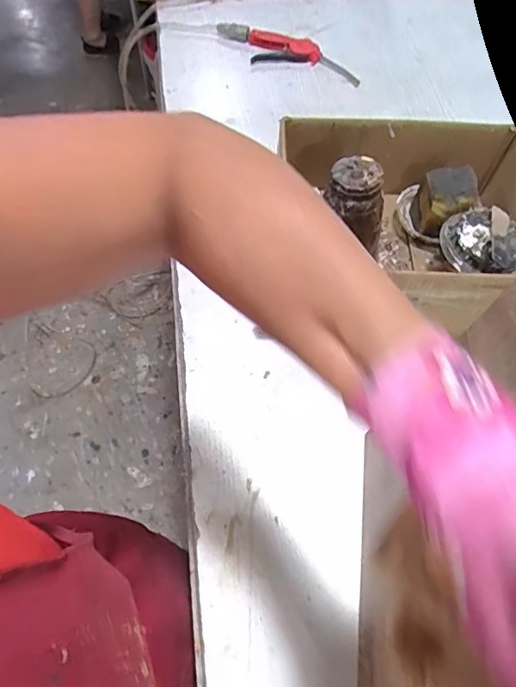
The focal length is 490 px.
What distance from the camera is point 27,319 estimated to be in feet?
4.971

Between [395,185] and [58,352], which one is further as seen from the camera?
[58,352]

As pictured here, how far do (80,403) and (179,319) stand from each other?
3.312 ft

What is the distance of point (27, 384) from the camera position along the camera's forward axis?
1.471 meters

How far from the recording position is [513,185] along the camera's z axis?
25.50 inches

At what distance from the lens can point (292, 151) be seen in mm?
661

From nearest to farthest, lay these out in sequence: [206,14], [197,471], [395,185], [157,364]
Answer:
[197,471] < [395,185] < [206,14] < [157,364]

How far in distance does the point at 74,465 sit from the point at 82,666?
130.5cm

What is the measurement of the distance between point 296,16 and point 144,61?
3.777ft

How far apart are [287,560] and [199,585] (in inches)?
3.51

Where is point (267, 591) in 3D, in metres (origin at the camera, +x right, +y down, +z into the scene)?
(0.009, 0.240, 0.472)

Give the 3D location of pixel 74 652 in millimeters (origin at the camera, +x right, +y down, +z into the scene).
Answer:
(-80, 134, 211)

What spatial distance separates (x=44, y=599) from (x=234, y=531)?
0.310m

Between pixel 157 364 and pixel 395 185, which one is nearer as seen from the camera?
pixel 395 185

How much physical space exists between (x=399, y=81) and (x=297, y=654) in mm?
886

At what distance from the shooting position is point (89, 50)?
213.9cm

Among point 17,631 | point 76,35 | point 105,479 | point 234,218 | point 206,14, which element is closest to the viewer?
point 17,631

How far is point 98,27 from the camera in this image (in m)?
2.012

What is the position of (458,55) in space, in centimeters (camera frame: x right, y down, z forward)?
(36.3, -52.2, 88.2)

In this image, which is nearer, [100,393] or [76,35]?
[100,393]

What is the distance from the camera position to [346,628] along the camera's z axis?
0.462 m

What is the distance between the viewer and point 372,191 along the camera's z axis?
52.2 cm

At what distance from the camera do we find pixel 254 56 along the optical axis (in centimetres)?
88.0
